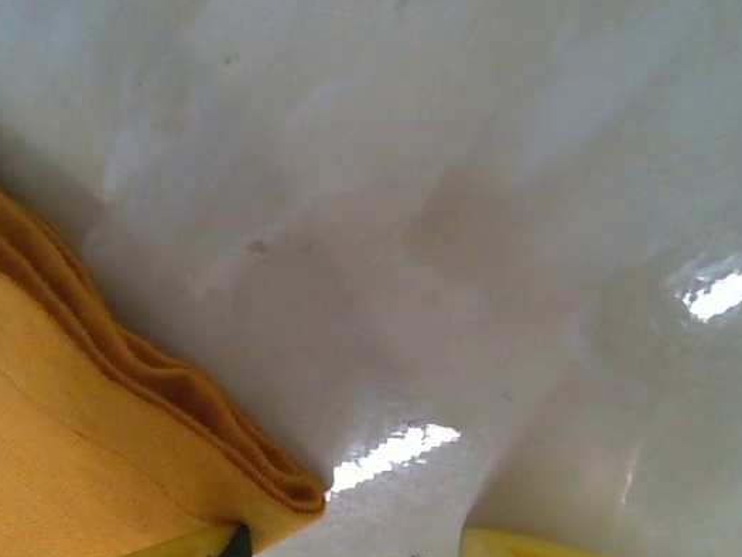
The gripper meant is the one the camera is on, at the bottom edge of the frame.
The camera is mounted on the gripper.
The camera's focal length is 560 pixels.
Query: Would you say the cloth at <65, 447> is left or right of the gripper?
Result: left
